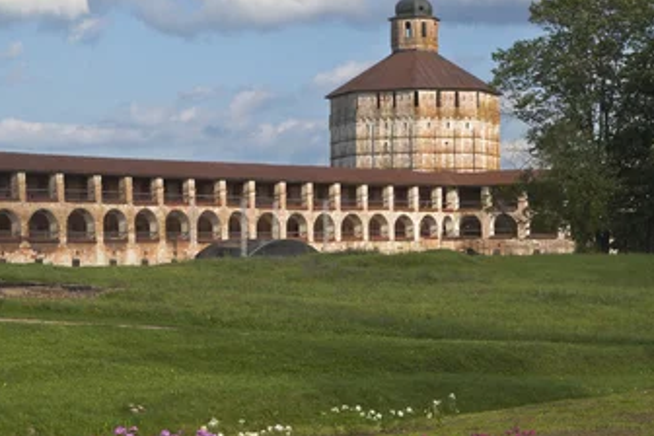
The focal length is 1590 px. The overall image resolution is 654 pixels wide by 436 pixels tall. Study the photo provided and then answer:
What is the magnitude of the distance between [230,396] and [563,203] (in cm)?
5256

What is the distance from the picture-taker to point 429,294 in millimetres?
51375

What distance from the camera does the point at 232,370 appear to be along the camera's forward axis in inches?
1279

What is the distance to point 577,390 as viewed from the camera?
1257 inches

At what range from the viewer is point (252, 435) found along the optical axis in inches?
892

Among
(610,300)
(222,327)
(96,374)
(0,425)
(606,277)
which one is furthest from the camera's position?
(606,277)

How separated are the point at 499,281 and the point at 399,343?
2340 centimetres

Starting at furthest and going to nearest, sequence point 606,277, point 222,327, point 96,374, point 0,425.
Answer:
point 606,277
point 222,327
point 96,374
point 0,425

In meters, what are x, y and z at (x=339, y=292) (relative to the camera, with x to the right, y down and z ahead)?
(0.41, 2.45, 51.89)

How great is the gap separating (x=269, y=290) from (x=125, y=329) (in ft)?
52.3

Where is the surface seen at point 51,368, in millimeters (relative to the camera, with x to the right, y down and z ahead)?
(-5361, 2936, 30674)

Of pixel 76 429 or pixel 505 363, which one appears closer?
pixel 76 429

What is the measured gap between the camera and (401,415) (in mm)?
27051

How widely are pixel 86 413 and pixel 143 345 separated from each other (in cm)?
810

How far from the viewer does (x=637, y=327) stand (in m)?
43.0

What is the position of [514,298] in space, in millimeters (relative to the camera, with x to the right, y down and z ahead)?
(5917, 2551, 50290)

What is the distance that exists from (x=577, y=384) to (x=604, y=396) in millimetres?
2641

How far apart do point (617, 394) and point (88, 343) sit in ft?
37.8

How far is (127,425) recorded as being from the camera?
26.4m

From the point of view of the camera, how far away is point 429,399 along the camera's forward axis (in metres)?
30.2

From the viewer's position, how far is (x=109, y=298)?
46.0 meters

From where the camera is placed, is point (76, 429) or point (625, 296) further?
point (625, 296)
